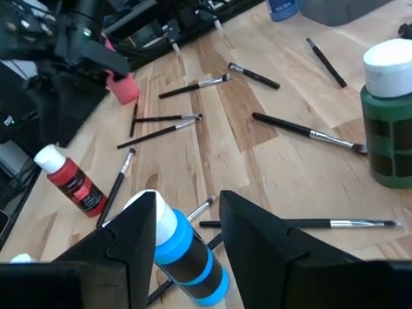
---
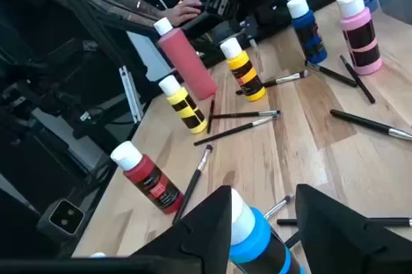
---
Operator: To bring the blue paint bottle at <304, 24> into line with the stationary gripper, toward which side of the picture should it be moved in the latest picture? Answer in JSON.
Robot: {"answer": "left"}
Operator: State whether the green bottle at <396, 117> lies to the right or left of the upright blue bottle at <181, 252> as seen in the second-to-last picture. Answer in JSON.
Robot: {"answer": "right"}
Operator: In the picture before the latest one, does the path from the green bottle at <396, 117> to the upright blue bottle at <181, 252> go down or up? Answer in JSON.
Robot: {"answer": "down"}
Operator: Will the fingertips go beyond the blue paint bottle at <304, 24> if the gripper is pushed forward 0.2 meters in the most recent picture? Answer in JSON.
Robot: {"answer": false}
